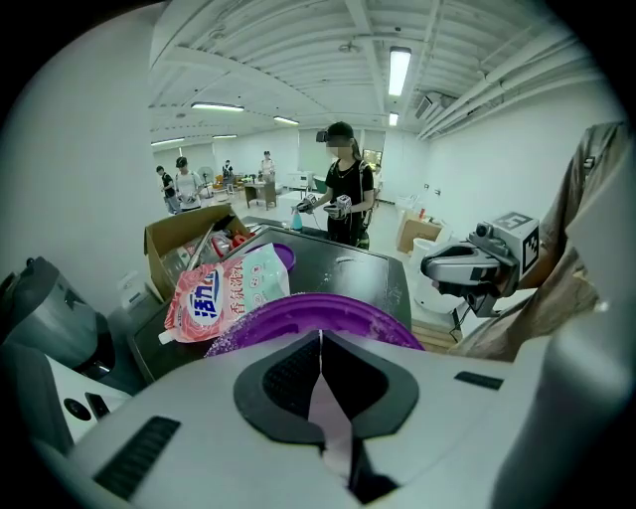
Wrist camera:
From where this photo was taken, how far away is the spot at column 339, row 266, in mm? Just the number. 422
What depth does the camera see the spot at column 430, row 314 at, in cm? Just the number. 138.1
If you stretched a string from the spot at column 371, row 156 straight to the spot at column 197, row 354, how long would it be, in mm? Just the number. 5533
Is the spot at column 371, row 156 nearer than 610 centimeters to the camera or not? yes
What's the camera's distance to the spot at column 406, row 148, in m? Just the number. 3.461
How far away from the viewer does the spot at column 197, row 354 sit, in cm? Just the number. 19.7
